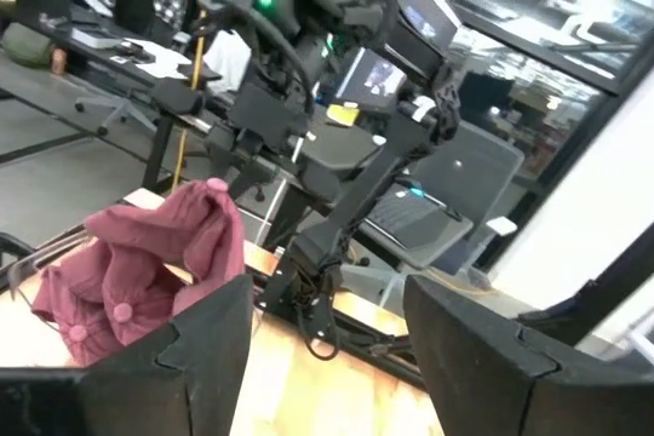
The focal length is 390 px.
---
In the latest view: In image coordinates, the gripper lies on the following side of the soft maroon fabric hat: right.
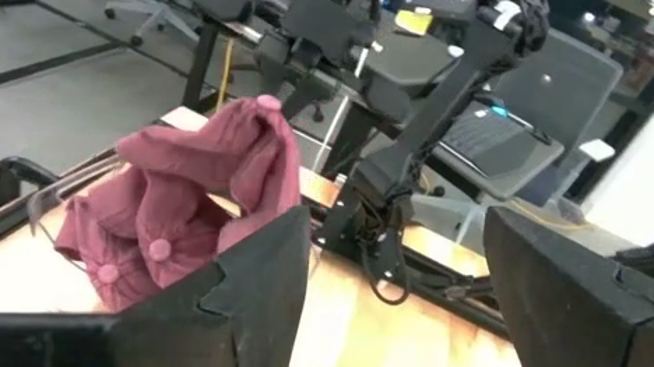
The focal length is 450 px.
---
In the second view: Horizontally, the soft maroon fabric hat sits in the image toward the left.
